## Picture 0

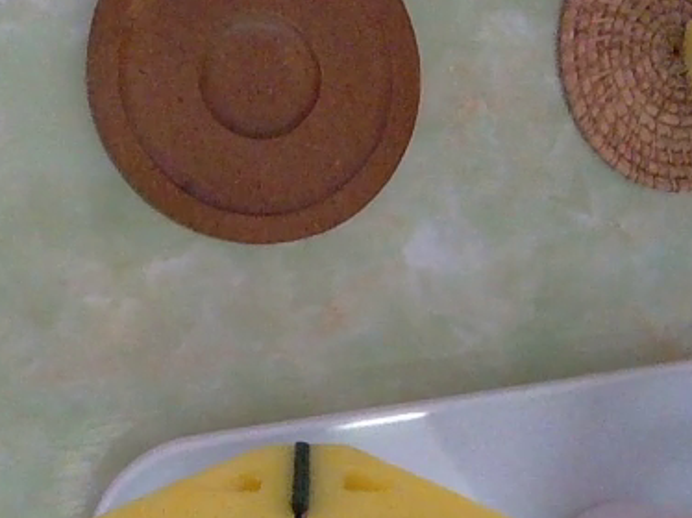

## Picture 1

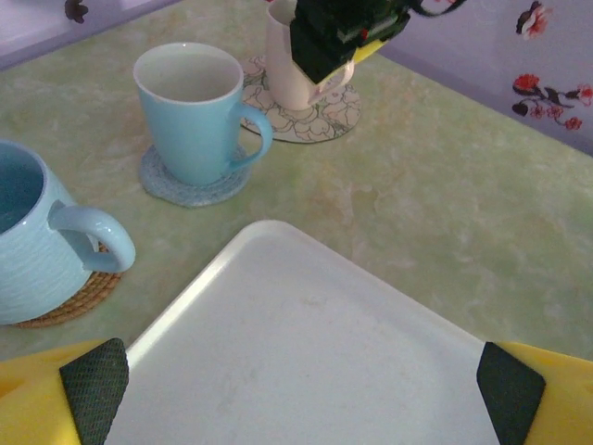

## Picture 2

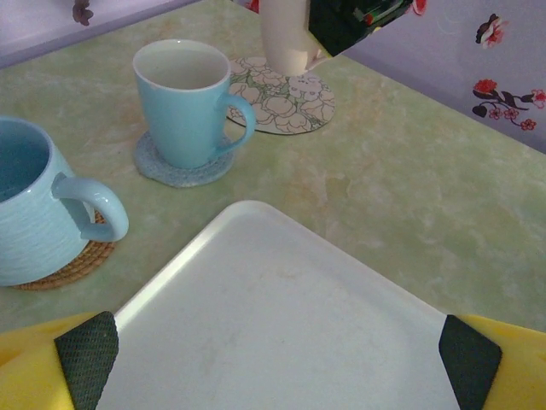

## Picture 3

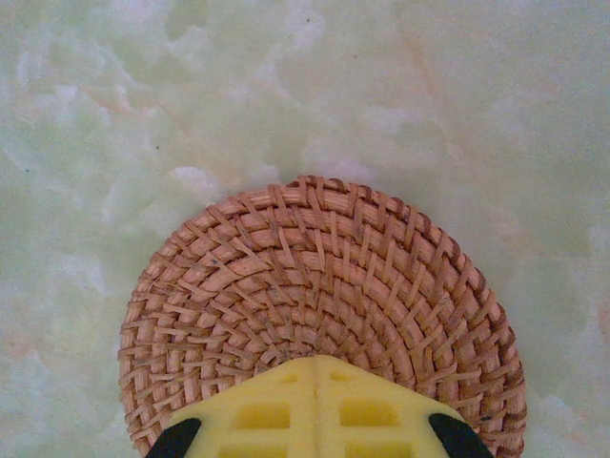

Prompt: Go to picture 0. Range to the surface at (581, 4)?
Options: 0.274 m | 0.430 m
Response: 0.274 m

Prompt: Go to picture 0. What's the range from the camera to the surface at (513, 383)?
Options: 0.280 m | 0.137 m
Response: 0.280 m

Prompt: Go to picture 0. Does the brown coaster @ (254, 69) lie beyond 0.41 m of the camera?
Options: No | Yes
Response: No

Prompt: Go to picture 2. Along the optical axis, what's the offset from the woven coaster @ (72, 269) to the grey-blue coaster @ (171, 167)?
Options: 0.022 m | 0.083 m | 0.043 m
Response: 0.083 m

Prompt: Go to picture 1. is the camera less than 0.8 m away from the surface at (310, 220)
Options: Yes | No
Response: Yes

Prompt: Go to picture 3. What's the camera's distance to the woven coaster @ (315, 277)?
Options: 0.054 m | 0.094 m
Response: 0.094 m

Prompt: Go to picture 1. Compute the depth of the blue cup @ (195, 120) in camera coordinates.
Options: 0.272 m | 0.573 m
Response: 0.272 m

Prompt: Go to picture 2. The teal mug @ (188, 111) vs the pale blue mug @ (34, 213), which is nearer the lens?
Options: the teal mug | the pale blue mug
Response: the pale blue mug

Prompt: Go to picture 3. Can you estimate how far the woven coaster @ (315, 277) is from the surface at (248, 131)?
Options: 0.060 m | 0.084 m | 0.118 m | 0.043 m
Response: 0.043 m

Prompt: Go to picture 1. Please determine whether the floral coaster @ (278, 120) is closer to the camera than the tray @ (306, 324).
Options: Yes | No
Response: No

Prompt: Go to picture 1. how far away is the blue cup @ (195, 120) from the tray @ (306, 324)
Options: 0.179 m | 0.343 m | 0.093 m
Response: 0.179 m

